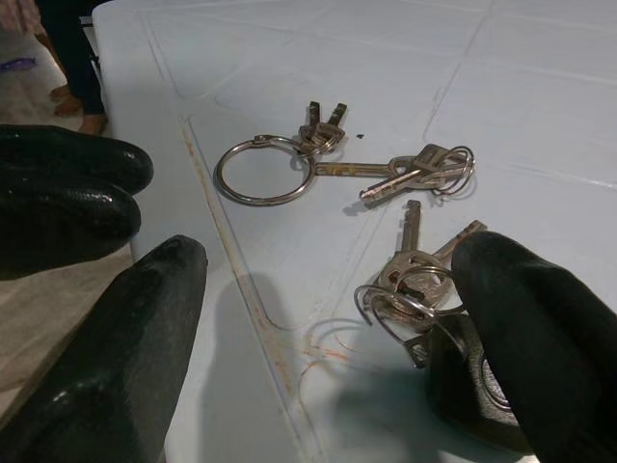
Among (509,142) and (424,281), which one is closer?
(424,281)

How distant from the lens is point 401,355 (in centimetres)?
11.1

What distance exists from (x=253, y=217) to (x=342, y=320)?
5.3cm

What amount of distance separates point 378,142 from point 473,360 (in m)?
0.108

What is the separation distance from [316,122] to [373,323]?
10.3cm

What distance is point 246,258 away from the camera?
0.440 feet

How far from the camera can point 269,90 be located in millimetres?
207

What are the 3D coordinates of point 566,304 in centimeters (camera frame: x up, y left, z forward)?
(-1.3, -4.3, 6.6)

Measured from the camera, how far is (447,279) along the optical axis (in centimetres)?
12.6

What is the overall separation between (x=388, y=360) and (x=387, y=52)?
0.651 ft

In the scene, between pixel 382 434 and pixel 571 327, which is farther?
pixel 382 434

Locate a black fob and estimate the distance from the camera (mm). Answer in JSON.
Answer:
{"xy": [463, 377], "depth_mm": 97}

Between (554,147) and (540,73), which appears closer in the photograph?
(554,147)

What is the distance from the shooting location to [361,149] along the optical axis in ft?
0.577

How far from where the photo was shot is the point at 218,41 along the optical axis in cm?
24.3

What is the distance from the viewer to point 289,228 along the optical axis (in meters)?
0.144

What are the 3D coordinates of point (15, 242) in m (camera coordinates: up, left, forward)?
(-0.004, 0.068, 0.090)

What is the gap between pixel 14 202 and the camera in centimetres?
8.7
